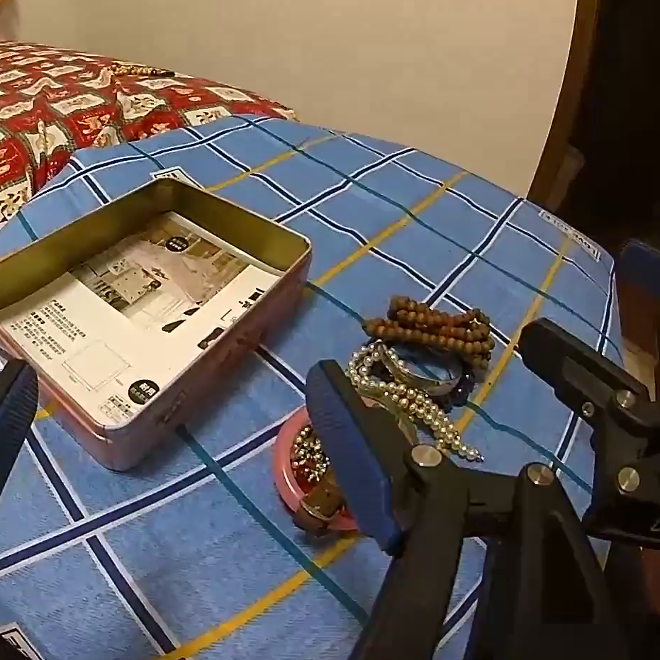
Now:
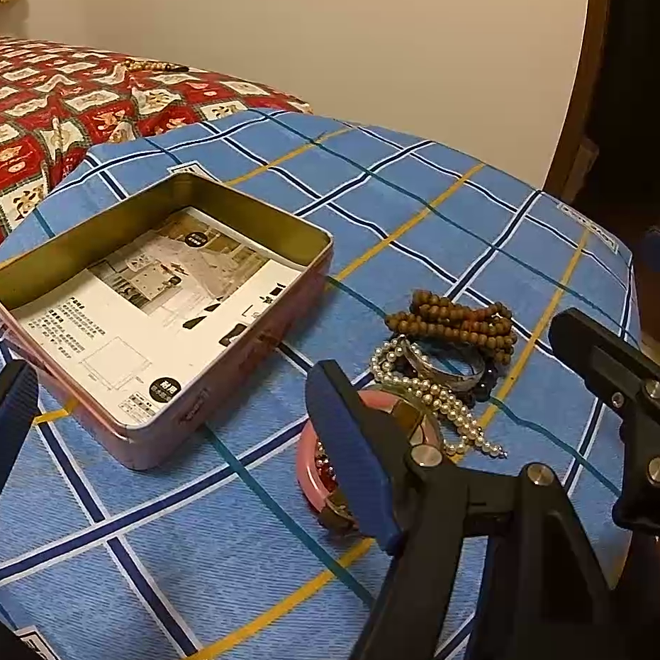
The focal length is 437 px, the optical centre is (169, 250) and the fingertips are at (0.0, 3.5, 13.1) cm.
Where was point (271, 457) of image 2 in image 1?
[247, 459]
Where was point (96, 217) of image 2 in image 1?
[79, 221]
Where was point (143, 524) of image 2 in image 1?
[122, 524]
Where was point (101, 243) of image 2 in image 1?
[83, 247]
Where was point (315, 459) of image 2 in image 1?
[291, 461]
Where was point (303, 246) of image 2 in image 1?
[283, 251]
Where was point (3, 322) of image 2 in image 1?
out of view
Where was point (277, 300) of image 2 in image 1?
[255, 304]
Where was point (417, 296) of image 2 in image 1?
[394, 302]
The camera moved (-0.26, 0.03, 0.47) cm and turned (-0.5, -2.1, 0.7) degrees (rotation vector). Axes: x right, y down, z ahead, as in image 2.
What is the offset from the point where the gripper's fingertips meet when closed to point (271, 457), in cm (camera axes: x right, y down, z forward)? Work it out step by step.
Same point in image 1: (247, 459)
Lens distortion: too large to triangulate
Depth ≈ 21.2 cm
Right of the camera ≈ 5.5 cm
Down from the camera ≈ 11.1 cm
Offset = (right, down, depth) − fingertips = (5.5, 11.1, 21.2) − (0.0, 3.5, 13.1) = (5.5, 7.6, 8.1) cm
If I closed now, would that point be between the fingertips? no
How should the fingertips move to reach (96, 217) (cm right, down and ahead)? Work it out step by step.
Same point in image 1: (79, 221)
Lens distortion: small
Without the rotation = (79, 221) rotated by (0.5, 2.1, -0.7) degrees = (95, 218)
Parallax in x = 95 − 96 = -1 px, too small to triangulate
Depth ≈ 31.6 cm
Right of the camera = (x − centre x) × depth ÷ focal length = (96 − 169) × 31.6 ÷ 437 = -5.3 cm
Down from the camera = (y − centre y) × depth ÷ focal length = (217 − 250) × 31.6 ÷ 437 = -2.4 cm
Offset = (right, down, depth) − fingertips = (-5.3, -2.4, 31.6) − (0.0, 3.5, 13.1) = (-5.3, -5.9, 18.5) cm
If I closed now, would that point be between the fingertips? no
